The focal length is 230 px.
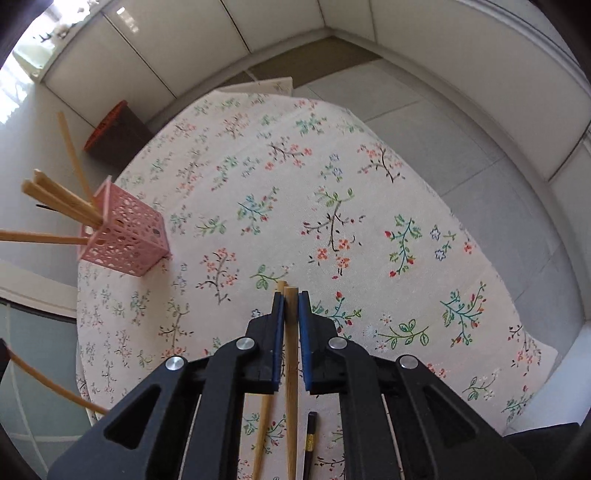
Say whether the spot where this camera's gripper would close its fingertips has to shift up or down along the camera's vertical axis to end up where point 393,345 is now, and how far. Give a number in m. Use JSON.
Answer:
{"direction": "down", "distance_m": 0.042}

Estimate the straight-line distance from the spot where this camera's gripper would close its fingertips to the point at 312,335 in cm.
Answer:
4.6

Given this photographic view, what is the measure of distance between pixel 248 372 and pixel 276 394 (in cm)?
13.1

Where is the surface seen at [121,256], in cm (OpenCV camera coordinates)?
(-19.7, 1.4, 21.0)

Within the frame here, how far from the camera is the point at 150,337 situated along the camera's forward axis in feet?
0.73

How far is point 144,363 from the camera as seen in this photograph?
213mm

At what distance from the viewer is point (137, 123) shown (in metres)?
0.66

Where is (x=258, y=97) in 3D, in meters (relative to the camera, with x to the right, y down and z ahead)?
(-0.051, -0.226, 0.296)

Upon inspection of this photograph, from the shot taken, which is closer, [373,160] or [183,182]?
[373,160]

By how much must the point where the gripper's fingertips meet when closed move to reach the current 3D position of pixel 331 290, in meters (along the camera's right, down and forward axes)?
(0.031, 0.001, 0.053)

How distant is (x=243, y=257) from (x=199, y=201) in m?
0.10

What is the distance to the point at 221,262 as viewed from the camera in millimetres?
222

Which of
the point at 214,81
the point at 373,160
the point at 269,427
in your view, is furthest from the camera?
the point at 214,81

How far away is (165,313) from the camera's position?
0.23 m

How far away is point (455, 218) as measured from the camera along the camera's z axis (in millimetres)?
169

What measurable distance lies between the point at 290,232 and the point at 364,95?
639 mm

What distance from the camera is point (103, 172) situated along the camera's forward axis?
2.271 ft

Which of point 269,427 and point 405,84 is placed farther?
point 405,84

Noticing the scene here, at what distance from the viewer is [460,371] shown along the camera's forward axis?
0.12m

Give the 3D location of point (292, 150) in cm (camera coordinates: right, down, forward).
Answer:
(0.1, -10.6, 24.2)

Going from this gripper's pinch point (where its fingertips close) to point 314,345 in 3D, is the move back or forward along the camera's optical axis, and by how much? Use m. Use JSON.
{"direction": "back", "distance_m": 0.051}

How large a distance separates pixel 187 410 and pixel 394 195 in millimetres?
210

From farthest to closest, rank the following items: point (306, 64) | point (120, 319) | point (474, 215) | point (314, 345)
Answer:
point (306, 64) → point (474, 215) → point (120, 319) → point (314, 345)

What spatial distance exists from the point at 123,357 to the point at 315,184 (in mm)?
341

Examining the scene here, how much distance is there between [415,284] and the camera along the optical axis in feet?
0.53

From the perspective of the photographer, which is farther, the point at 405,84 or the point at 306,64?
the point at 306,64

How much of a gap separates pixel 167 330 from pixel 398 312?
0.24 m
